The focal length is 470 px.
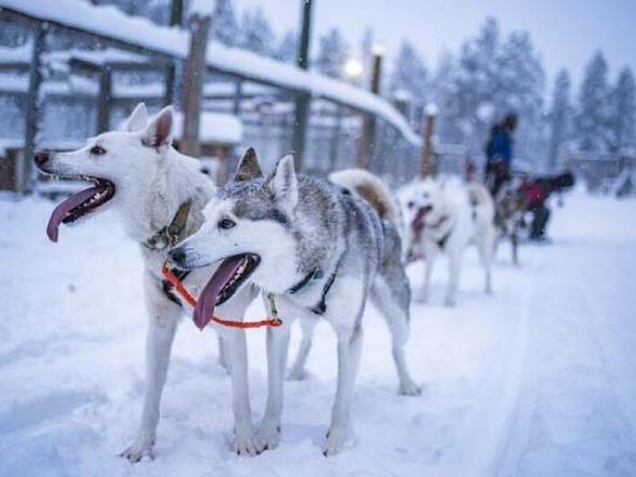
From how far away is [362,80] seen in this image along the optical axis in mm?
42433

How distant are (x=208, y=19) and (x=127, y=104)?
5617 mm

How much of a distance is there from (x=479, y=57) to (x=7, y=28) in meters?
39.8

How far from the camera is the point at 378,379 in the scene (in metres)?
3.25

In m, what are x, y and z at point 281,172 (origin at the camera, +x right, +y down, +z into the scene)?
(-0.17, -0.30, 2.14)

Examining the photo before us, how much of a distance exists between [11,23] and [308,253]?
219 inches

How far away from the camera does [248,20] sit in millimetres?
42744

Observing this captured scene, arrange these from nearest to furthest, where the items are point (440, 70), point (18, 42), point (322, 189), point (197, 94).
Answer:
point (322, 189), point (197, 94), point (18, 42), point (440, 70)

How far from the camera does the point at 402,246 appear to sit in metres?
3.42

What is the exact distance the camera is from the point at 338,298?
2301 mm

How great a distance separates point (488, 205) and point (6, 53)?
25.2 ft

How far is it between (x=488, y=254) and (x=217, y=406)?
16.0 ft

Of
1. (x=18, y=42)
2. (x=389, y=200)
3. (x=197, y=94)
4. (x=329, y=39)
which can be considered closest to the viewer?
(x=389, y=200)

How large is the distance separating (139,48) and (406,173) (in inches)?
548

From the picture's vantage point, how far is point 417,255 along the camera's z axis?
5.92 metres

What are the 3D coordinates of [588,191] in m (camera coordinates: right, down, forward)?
(13.81, -2.40, 24.21)

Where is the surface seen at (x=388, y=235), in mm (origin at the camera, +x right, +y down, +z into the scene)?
(461, -19, 3103)

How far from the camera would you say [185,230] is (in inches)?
93.3

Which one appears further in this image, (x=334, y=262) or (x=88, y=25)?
(x=88, y=25)

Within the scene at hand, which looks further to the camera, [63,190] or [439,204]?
[63,190]

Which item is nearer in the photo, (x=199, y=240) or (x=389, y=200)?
(x=199, y=240)

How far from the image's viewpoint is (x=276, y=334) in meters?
2.40

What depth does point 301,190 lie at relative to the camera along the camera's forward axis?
7.63 feet
